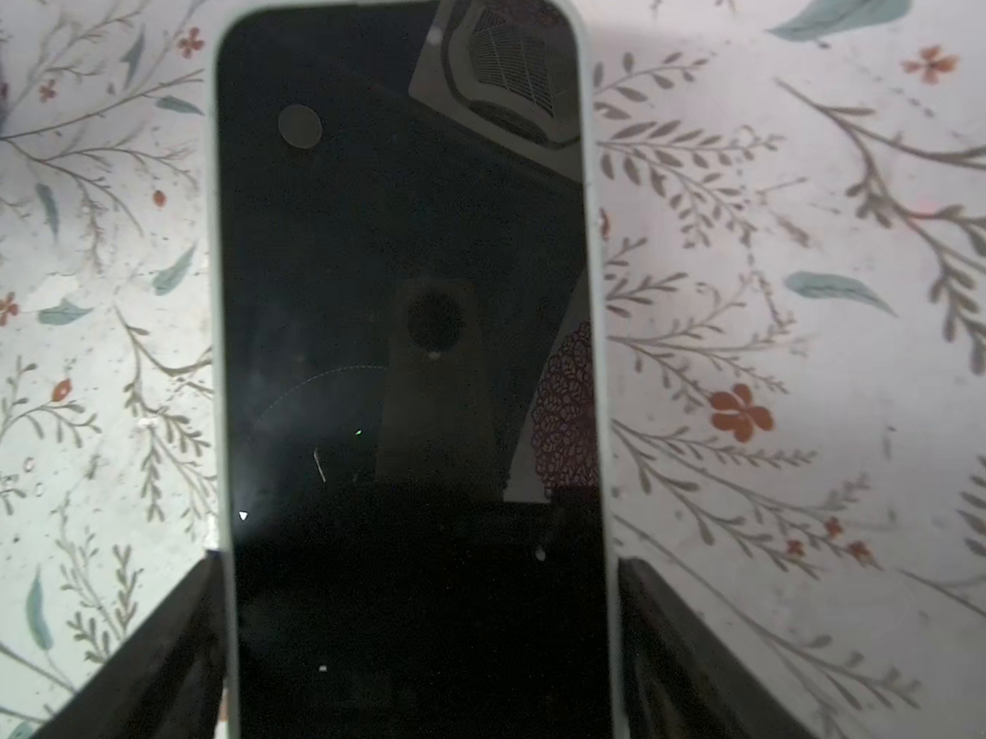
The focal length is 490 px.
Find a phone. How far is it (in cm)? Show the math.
Position in the image: (414, 526)
Edge pixels: (216, 383), (599, 368)
Apparent size = √((599 − 216)² + (383 − 368)²) = 383 px
Physical size ≈ 7.1 cm
Depth = focal length × physical size / apparent size = 490 × 7.1 / 383 = 9.1 cm
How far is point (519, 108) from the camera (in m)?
0.09
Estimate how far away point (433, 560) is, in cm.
8.8
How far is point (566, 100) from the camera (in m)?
0.09
